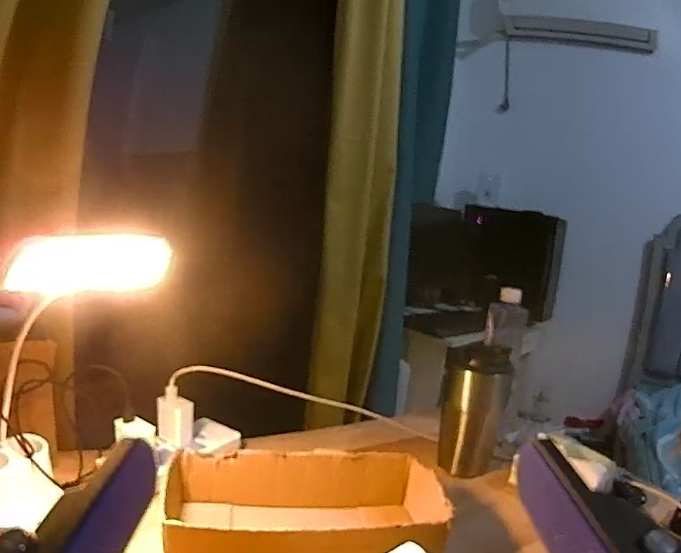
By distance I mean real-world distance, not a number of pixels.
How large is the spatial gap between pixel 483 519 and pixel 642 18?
2.451 meters

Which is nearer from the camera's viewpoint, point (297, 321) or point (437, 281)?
point (297, 321)

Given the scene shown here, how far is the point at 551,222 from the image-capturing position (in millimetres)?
1831

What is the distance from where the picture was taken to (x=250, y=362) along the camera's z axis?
1128 millimetres

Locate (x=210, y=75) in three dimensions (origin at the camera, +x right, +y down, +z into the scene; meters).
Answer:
(-0.307, -0.488, 1.036)

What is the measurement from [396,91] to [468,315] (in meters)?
0.873

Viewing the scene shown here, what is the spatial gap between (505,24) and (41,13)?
2231 mm

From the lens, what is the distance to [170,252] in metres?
0.375

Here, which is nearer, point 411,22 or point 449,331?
point 411,22

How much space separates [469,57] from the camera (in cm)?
225.8

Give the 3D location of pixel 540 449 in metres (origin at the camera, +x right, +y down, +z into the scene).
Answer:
(0.047, 0.039, 0.097)

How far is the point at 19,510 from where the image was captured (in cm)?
33.0

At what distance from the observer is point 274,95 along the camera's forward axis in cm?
121.1

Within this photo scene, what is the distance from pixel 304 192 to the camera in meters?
1.163

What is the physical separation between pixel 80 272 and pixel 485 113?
7.514 feet

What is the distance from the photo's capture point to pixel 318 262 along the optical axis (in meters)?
1.152

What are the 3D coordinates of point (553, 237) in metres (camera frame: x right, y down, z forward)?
(0.882, -0.174, 1.828)

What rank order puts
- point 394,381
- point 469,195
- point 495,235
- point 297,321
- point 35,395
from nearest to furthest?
point 35,395, point 297,321, point 394,381, point 495,235, point 469,195

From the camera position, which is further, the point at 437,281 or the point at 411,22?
the point at 437,281

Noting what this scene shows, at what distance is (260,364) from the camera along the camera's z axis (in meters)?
1.142

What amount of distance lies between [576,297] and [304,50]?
1.631 metres

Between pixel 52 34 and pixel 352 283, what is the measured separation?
0.848m

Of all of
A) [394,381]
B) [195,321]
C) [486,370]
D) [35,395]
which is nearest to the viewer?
[35,395]
